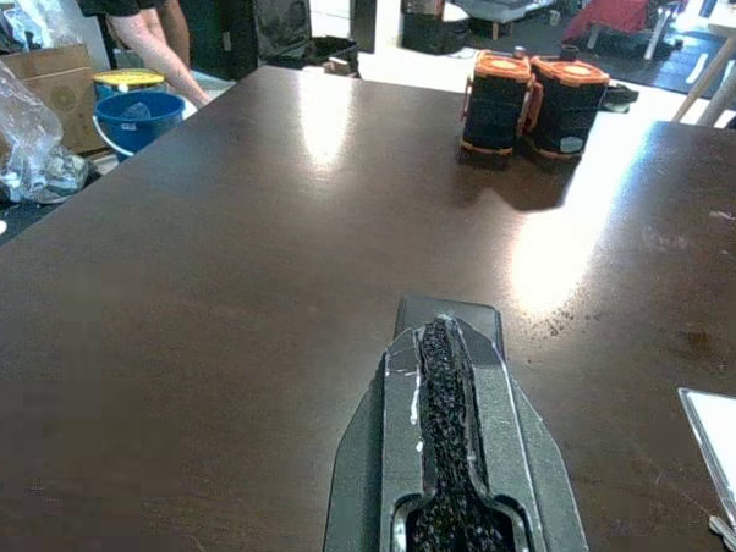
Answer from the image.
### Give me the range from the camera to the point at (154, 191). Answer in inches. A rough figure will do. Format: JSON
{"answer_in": 17}

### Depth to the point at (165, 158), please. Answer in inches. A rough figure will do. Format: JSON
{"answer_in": 19}

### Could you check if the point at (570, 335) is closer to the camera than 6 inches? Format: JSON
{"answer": false}

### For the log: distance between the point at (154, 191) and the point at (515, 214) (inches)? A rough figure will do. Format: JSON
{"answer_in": 12}

